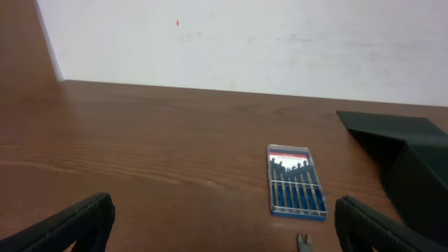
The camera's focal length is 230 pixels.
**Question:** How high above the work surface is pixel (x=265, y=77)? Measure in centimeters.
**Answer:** 4.7 centimetres

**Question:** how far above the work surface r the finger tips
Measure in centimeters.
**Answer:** 16.6 centimetres

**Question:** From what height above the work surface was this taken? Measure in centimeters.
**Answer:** 24.5 centimetres

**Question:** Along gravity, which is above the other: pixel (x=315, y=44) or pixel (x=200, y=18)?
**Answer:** pixel (x=200, y=18)

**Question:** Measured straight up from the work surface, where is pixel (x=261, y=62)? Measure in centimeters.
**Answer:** 8.7 centimetres

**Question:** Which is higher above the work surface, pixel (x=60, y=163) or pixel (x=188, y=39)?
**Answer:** pixel (x=188, y=39)

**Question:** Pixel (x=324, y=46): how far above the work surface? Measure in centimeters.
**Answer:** 13.2 centimetres

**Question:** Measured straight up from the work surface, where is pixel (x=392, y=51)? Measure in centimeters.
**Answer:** 12.8 centimetres

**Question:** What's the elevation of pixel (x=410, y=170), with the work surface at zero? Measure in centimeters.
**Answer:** 5.9 centimetres

